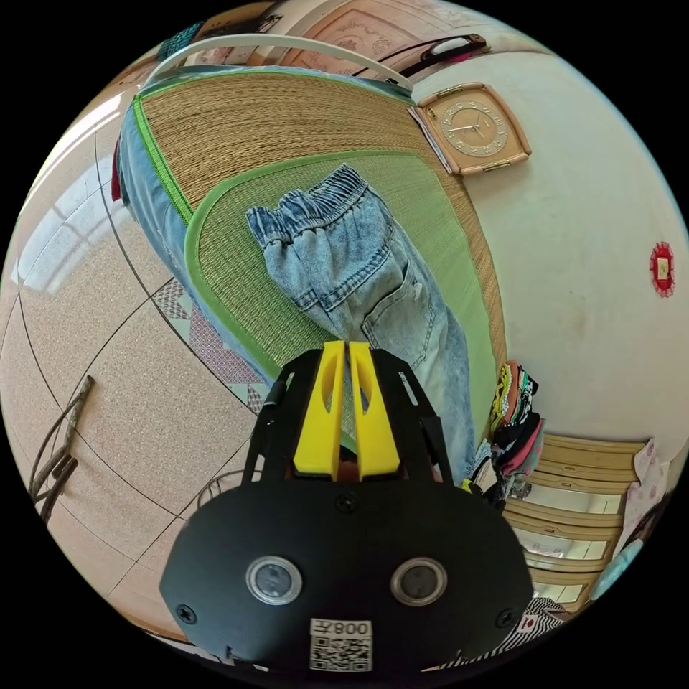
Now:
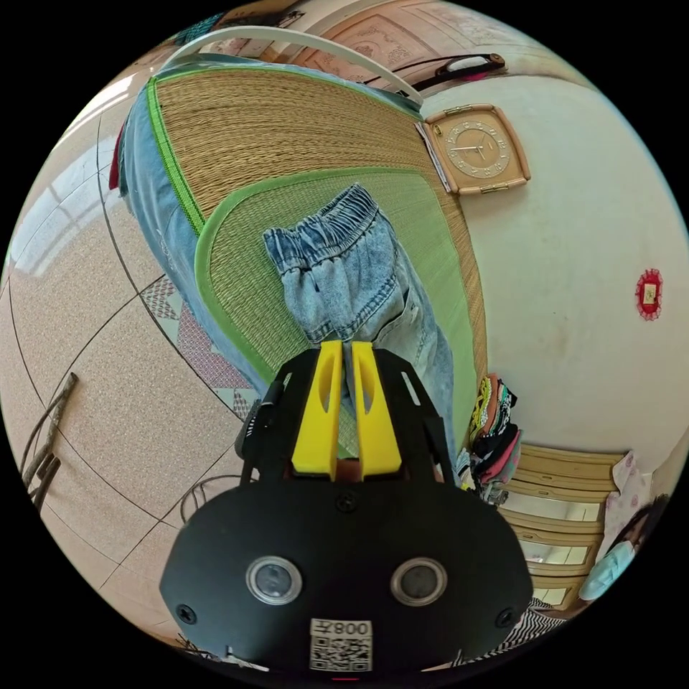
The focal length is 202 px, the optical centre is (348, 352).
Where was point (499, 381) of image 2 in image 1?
[520, 368]
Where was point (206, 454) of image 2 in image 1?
[222, 450]
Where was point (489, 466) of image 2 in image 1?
[511, 458]
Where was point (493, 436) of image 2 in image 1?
[514, 425]
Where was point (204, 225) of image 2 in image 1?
[193, 216]
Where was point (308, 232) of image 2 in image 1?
[289, 206]
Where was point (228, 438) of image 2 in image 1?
[243, 432]
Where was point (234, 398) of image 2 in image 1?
[248, 393]
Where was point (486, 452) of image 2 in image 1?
[507, 443]
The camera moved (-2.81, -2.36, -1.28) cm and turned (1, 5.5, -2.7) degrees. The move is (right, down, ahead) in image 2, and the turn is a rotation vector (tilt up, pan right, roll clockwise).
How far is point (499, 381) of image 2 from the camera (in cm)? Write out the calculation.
In image 1: (520, 368)
Lens distortion: too large to triangulate
Depth by eye ~ 102.1 cm
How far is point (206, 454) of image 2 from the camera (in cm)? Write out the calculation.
In image 1: (222, 450)
Lens distortion: too large to triangulate
Depth by eye ~ 59.3 cm
